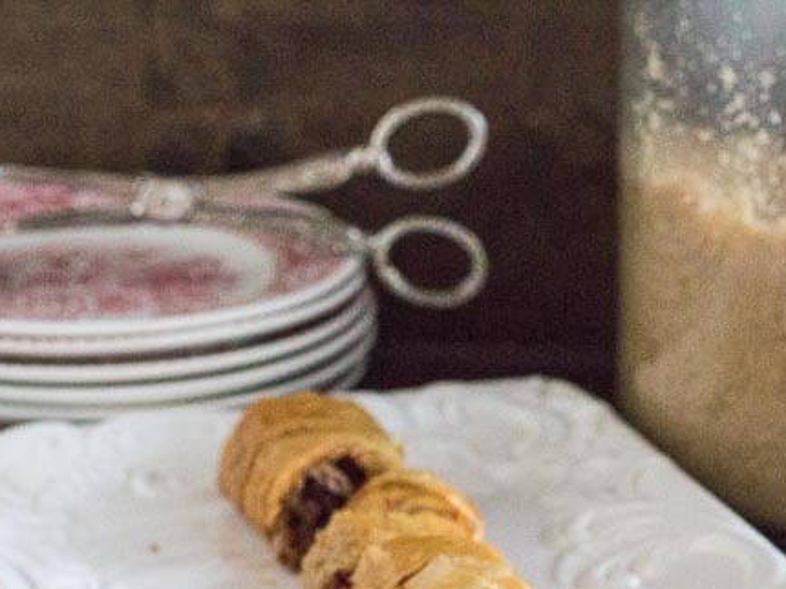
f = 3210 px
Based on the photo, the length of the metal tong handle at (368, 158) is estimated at 94 mm.
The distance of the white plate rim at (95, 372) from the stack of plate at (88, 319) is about 17 mm.
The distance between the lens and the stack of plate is 966 mm.
